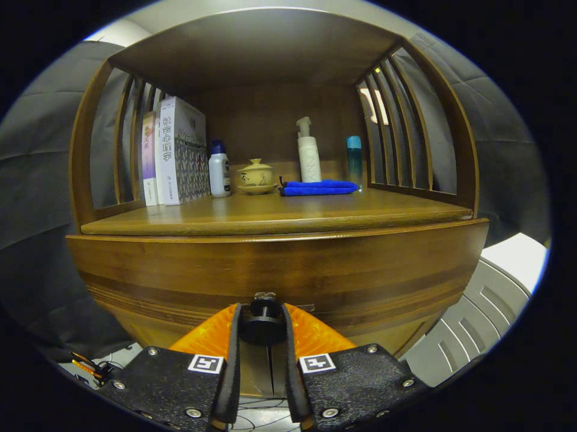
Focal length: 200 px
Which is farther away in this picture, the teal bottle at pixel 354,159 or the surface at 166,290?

The teal bottle at pixel 354,159

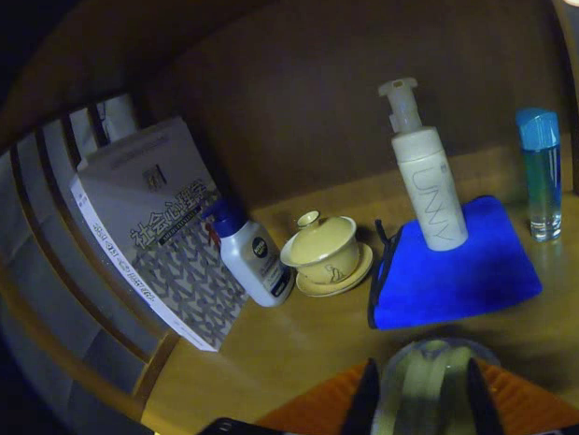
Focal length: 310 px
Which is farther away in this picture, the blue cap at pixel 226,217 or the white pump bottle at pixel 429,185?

The blue cap

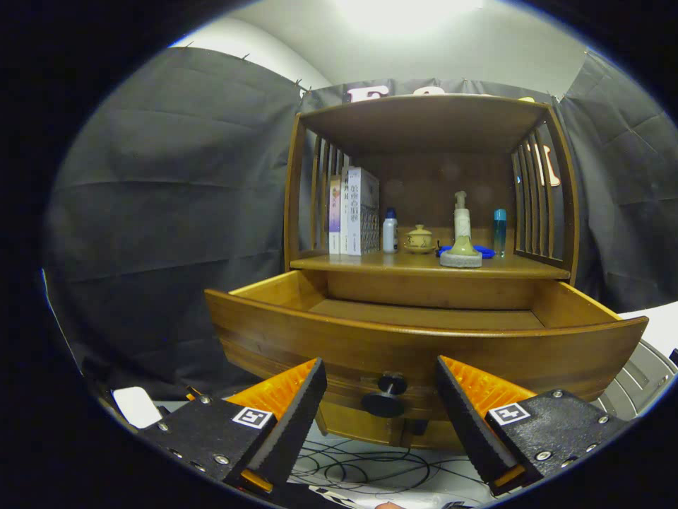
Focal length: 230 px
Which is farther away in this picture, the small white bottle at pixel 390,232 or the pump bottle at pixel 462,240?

The small white bottle

